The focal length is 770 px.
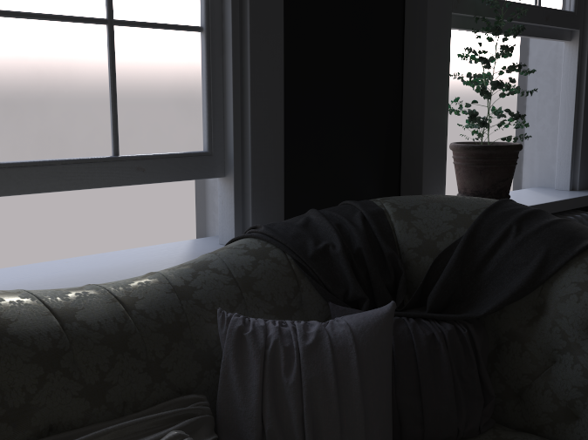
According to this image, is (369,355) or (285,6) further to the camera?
(285,6)

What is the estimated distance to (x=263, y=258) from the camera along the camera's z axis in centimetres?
246

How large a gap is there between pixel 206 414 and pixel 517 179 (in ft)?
12.4

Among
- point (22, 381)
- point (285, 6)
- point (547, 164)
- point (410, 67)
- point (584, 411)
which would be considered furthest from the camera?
point (547, 164)

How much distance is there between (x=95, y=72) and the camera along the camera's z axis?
2.60 meters

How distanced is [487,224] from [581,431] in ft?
2.34

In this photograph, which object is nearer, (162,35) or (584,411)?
(584,411)

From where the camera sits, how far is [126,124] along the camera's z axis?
271cm

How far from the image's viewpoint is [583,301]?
7.76 ft

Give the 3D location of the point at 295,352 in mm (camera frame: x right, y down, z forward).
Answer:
(3, 361, 2094)

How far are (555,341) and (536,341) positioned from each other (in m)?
0.06

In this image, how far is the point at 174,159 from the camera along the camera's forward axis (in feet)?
9.30

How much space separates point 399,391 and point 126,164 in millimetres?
1211

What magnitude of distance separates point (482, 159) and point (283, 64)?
1372 millimetres

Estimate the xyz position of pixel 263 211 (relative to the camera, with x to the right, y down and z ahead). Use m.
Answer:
(-0.12, -0.03, 3.06)

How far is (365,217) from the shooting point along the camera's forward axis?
264 centimetres

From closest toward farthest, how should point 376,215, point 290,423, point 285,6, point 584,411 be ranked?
point 290,423 → point 584,411 → point 376,215 → point 285,6

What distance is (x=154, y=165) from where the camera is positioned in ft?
9.10

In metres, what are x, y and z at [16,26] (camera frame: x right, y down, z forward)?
(-0.86, -0.60, 2.40)

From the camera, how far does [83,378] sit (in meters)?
1.92

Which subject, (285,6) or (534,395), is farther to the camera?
(285,6)

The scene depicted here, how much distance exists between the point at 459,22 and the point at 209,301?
2.39 metres

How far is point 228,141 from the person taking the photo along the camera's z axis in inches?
117
